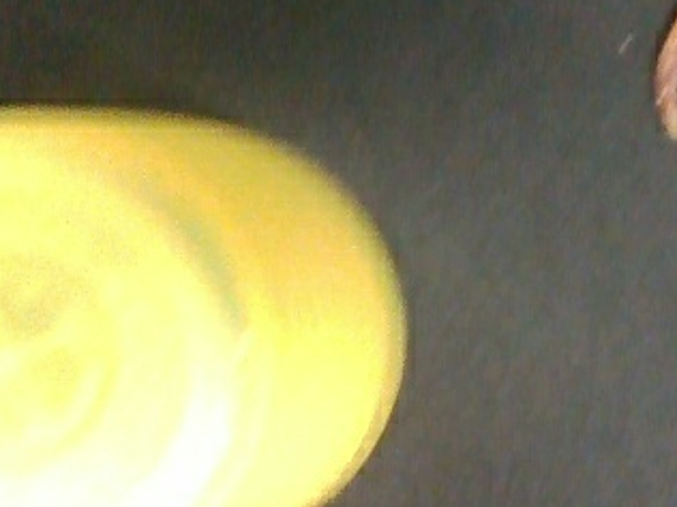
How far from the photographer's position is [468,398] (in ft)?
0.74

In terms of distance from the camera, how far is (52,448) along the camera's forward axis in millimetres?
148

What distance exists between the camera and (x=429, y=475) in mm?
226

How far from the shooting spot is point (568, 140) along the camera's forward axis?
8.85 inches

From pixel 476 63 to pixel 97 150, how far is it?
96 millimetres

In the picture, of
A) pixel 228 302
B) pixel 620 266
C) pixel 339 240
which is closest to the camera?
pixel 228 302

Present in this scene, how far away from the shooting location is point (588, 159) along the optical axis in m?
0.22

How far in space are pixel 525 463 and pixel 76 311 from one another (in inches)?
4.01

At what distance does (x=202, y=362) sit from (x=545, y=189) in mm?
96

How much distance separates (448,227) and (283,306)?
0.08 m

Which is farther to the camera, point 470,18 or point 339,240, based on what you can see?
point 470,18

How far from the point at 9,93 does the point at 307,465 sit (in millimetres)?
95

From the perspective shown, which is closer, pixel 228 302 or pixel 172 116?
pixel 228 302

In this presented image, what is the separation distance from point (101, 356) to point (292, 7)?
101 mm

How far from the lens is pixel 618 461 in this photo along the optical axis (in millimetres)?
222

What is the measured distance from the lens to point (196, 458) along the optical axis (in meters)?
0.15

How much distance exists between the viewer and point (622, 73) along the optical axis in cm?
22.4

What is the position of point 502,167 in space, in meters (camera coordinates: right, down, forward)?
(0.029, -0.015, 0.226)

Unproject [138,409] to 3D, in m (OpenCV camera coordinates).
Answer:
(-0.022, 0.017, 0.148)

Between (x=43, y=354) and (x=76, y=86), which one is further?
(x=76, y=86)

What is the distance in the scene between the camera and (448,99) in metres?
0.23

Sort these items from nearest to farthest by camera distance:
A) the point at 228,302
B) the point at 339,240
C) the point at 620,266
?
the point at 228,302
the point at 339,240
the point at 620,266

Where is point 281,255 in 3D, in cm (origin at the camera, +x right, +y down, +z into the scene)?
(-0.7, 0.0, 16.0)
